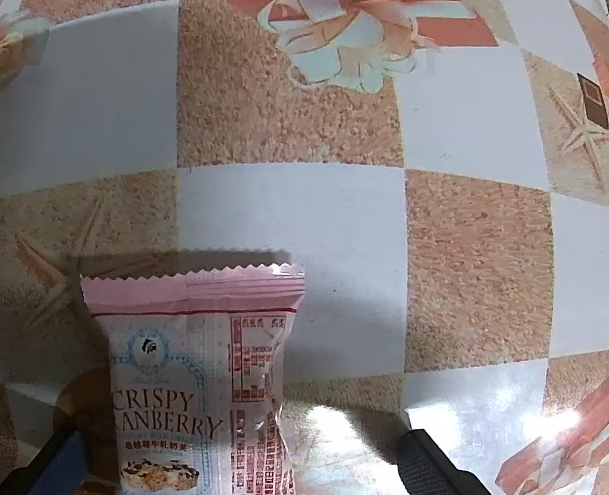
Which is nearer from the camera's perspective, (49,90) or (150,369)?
(150,369)

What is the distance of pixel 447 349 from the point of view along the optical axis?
151mm

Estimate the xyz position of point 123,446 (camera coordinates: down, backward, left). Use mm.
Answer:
(67, -102, 62)

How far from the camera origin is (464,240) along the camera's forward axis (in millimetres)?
154

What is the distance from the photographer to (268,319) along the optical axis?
0.117m

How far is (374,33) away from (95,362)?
0.629 ft

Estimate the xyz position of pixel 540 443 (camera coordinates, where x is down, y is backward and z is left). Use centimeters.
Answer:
(10.0, -15.9, -14.3)

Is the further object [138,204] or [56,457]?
[138,204]

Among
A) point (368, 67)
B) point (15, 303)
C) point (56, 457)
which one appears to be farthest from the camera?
point (368, 67)

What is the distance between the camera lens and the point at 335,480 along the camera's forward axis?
13.9 centimetres

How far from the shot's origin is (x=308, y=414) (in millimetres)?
139

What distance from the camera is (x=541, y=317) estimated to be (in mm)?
161

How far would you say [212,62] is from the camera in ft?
0.459

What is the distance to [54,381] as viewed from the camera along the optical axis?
12.2 cm

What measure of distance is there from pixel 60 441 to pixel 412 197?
166 mm

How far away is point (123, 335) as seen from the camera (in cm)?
10.8

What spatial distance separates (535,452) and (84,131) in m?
0.280

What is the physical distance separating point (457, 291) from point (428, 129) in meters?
0.071

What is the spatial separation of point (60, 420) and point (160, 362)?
7.0cm

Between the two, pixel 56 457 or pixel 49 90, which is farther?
pixel 49 90

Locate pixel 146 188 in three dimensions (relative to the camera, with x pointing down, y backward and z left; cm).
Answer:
(-2.5, -13.4, 6.0)

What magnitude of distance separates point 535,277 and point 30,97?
0.836 feet

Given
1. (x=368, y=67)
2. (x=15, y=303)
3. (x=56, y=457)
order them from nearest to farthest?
(x=56, y=457)
(x=15, y=303)
(x=368, y=67)
